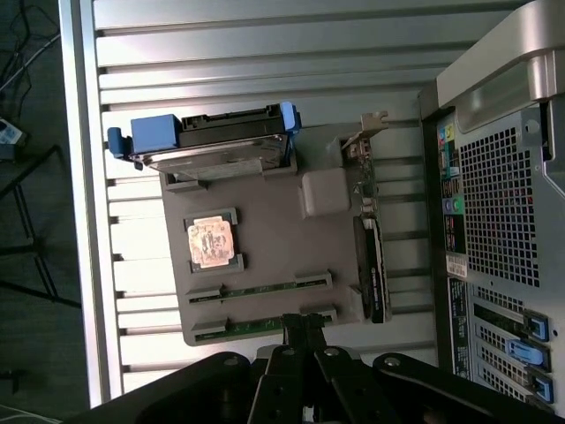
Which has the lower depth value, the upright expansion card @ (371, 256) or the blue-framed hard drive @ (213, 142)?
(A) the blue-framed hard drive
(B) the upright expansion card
(A) the blue-framed hard drive
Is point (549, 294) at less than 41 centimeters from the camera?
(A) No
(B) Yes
(B) Yes
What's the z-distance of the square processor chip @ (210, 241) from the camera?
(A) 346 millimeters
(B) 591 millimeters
(A) 346 millimeters
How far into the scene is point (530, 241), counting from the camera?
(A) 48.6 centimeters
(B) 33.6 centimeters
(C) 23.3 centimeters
(C) 23.3 centimeters
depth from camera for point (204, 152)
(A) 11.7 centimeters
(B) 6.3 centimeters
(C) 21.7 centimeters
(C) 21.7 centimeters
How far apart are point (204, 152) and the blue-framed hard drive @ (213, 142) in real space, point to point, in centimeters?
0.9 centimeters.
